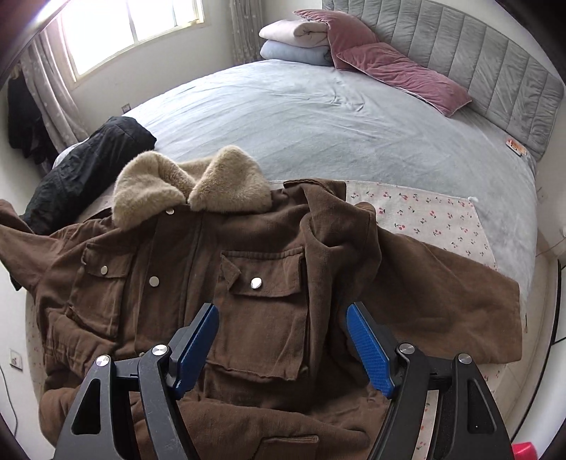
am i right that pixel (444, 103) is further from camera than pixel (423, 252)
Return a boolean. True
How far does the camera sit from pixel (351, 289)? 225 mm.
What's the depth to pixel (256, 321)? 230 mm.
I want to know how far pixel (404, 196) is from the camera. 354 mm.
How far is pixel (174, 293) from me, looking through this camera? 252 mm.
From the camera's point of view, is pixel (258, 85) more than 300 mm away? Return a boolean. True
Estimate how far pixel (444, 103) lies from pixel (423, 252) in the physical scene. 857 mm.
